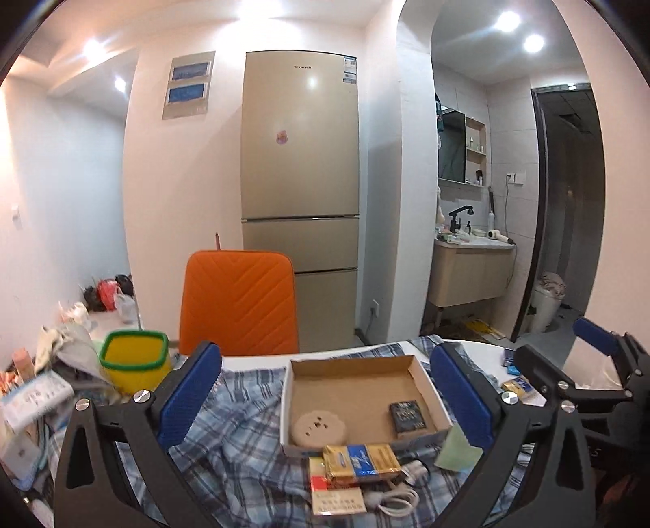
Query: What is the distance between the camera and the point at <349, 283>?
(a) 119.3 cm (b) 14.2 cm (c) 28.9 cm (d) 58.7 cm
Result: a
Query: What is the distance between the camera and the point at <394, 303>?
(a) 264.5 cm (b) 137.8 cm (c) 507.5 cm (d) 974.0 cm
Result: b
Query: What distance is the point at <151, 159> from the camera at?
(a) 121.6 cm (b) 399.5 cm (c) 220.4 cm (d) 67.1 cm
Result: a
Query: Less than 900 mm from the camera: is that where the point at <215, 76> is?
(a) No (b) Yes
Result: a
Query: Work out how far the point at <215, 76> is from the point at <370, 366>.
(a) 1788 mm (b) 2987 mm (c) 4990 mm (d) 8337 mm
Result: a
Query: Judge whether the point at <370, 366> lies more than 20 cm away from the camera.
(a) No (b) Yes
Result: b
